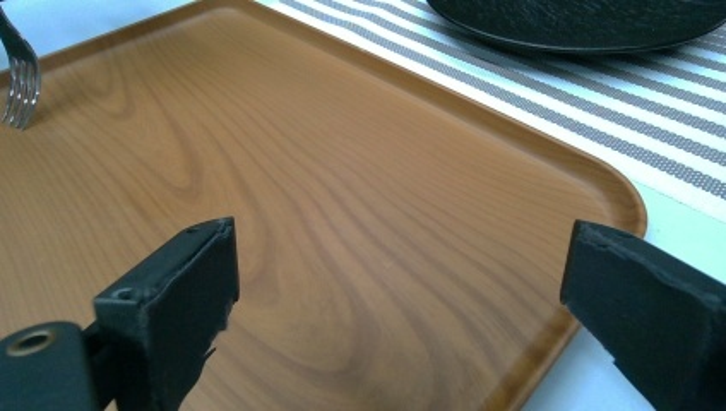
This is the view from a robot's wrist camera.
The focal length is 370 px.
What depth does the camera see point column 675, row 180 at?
About 17.7 centimeters
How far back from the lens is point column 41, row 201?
About 19.7 centimeters
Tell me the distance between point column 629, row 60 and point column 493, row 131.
About 12.9 centimeters
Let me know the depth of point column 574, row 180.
About 17.5 centimeters
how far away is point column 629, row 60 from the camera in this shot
About 24.5 centimeters
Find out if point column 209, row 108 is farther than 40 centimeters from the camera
No
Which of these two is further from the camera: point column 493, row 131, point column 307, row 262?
Point column 493, row 131
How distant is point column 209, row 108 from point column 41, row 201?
About 10.4 centimeters
